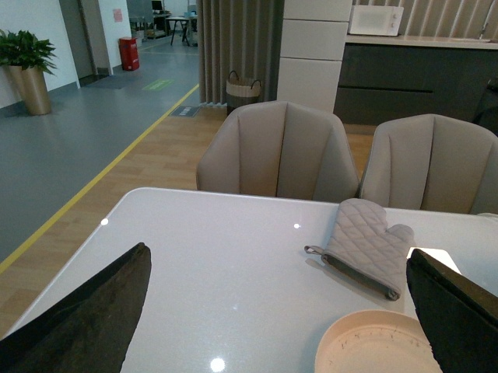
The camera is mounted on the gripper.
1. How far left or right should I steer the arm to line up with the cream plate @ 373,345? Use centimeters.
right: 16.6
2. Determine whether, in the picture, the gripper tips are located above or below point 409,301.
above
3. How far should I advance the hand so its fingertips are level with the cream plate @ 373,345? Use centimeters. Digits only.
18.6
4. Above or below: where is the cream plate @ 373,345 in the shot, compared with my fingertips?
below
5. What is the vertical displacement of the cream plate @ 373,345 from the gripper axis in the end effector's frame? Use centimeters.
down: 33.3
